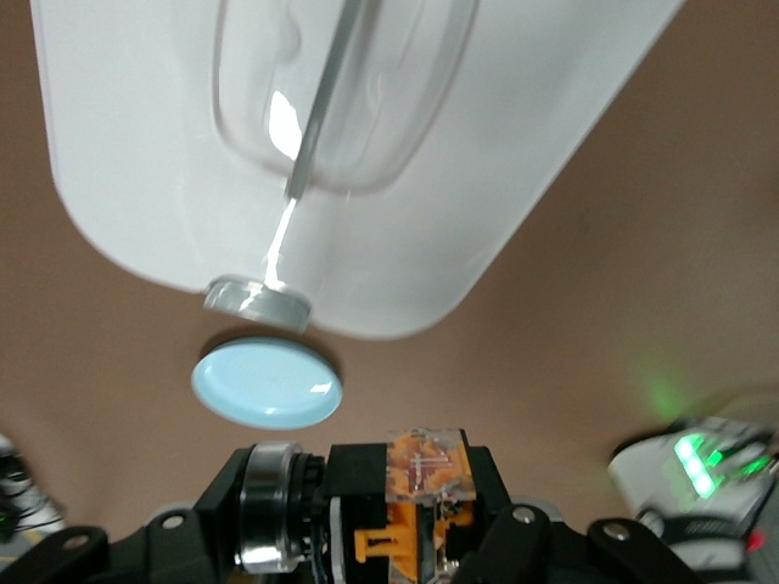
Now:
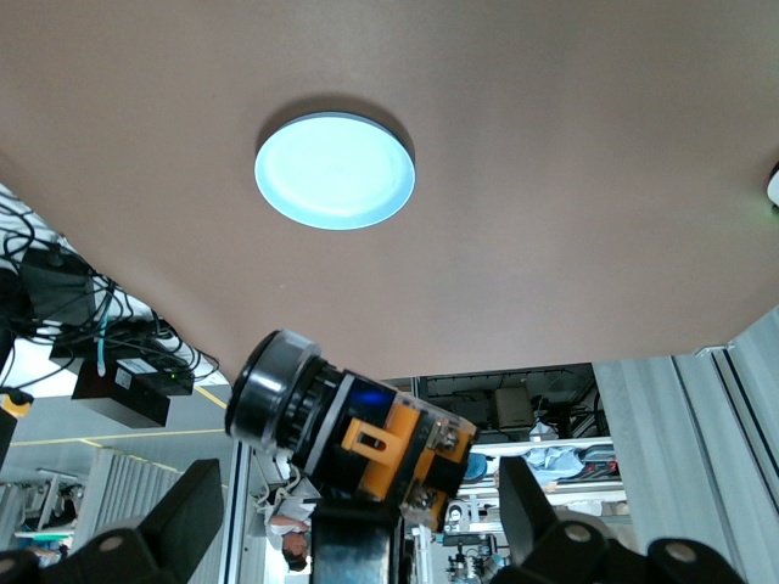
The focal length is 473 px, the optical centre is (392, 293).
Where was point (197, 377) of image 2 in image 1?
[26, 526]
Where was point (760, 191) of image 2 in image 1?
[604, 464]
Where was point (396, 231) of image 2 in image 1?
[306, 433]
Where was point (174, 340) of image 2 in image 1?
[23, 483]
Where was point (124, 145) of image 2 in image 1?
[73, 317]
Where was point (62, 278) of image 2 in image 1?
out of view
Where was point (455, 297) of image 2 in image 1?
hidden
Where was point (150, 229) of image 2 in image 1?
[59, 383]
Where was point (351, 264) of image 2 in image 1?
hidden
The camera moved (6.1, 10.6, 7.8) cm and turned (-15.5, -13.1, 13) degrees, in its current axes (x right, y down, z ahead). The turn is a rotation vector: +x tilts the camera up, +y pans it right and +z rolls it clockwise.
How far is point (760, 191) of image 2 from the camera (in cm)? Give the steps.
Match in image 1: (604, 464)
Lens distortion: small
Corrected for the turn = (604, 464) rotated by (15.5, 13.1, -13) degrees = (759, 275)
Disparity in y = 275 - 191 = 84 px
Pixels from centre = 275 - 293 = -18 px
Depth = (focal length × move down - pixels from centre × move ahead) / disparity = (473 × 10.6 - (-18) × 7.8) / 84 = (5013.8 - (-140.4)) / 84 = 5154.2 / 84 = 61.4 cm
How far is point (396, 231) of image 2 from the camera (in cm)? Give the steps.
Match in image 1: (306, 433)
Lens distortion: small
Corrected for the turn = (306, 433) rotated by (15.5, 13.1, -13) degrees = (434, 304)
Disparity in y = 304 - 231 = 73 px
Pixels from centre = 304 - 293 = 11 px
Depth = (focal length × move down - pixels from centre × move ahead) / disparity = (473 × 10.6 - 11 × 7.8) / 73 = (5013.8 - 85.8) / 73 = 4928 / 73 = 67.5 cm
